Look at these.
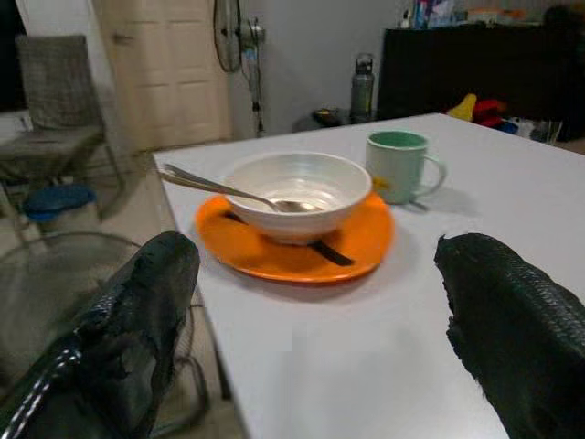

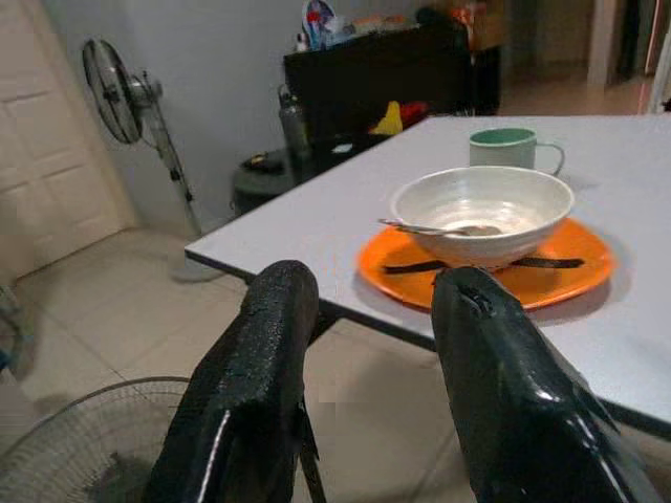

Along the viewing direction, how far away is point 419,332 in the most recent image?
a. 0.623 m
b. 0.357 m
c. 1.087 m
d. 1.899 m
b
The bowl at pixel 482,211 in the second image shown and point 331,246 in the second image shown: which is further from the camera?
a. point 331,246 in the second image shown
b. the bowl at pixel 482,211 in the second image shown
a
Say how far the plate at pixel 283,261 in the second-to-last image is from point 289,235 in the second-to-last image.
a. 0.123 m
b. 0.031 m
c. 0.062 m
b
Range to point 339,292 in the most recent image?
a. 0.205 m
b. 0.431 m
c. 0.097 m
b
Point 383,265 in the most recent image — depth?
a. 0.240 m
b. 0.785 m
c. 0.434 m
c
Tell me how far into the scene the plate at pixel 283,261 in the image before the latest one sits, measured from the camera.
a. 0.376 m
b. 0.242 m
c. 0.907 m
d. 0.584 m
a
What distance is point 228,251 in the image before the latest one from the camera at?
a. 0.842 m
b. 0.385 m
b
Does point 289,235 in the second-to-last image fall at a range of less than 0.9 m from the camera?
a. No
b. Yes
b
